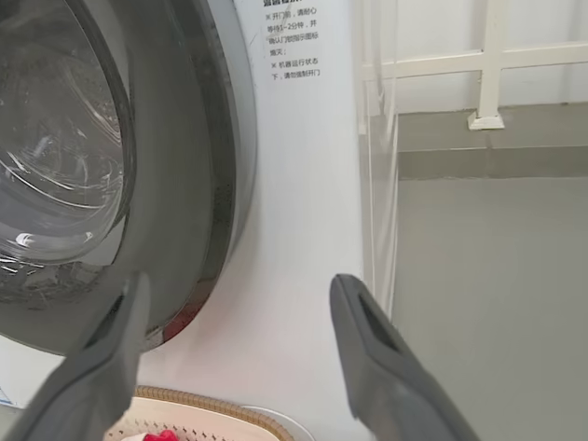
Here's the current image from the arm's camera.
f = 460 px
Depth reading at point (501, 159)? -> The scene depth at point (501, 159) is 111 cm.
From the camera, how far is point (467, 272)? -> Point (467, 272) appears at a camera distance of 84 cm.
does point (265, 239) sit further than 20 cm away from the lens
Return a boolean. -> true
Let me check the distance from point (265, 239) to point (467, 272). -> The estimated distance from point (467, 272) to point (265, 239) is 59 cm.
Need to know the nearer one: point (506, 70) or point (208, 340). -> Comparing point (506, 70) and point (208, 340), the smaller distance from the camera belongs to point (208, 340).
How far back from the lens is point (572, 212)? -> The estimated depth of point (572, 212) from the camera is 98 cm.
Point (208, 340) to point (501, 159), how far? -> Point (208, 340) and point (501, 159) are 90 cm apart.
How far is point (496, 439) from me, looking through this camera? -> Seen from the camera, point (496, 439) lies at a depth of 56 cm.
